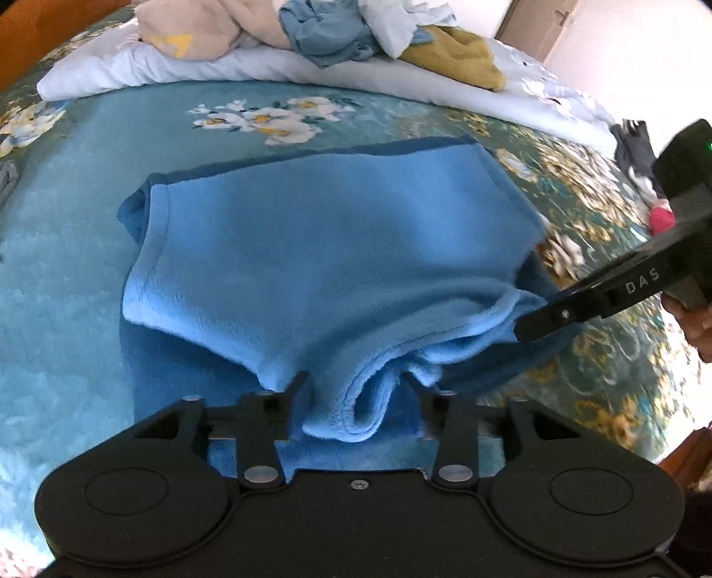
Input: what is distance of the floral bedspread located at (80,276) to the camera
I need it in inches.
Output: Roughly 8.2 in.
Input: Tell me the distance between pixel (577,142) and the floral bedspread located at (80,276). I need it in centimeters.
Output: Roughly 99.7 cm.
